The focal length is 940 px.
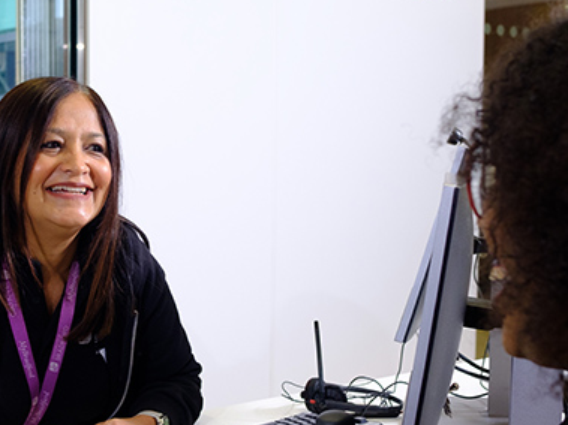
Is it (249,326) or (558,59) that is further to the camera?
(249,326)

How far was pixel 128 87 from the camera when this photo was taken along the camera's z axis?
3.32m

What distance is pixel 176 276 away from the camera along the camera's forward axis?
345cm

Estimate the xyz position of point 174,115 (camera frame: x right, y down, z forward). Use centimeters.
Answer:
(-40, -36, 345)

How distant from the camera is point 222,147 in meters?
3.59

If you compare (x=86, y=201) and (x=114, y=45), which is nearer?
(x=86, y=201)

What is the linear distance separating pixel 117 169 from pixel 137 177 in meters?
1.49

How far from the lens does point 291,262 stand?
3.82 metres

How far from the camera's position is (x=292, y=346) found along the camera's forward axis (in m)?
3.80

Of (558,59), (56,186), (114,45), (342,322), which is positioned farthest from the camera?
(342,322)

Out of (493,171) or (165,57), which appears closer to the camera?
(493,171)

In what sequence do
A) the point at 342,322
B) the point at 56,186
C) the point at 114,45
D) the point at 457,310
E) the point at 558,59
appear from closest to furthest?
the point at 558,59 < the point at 457,310 < the point at 56,186 < the point at 114,45 < the point at 342,322

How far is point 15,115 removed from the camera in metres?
1.73

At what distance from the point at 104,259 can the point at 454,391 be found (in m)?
0.77

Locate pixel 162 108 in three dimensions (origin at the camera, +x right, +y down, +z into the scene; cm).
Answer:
(-44, -38, 341)

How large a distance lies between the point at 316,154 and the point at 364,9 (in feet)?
2.17

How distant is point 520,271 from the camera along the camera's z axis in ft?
2.42

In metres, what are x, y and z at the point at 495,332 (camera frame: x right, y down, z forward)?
(0.35, 0.20, 1.61)

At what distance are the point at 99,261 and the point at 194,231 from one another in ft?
5.74

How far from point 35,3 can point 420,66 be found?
70.2 inches

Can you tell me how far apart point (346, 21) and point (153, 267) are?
91.3 inches

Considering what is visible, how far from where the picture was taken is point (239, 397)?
363 centimetres

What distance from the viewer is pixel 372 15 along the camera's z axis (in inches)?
160
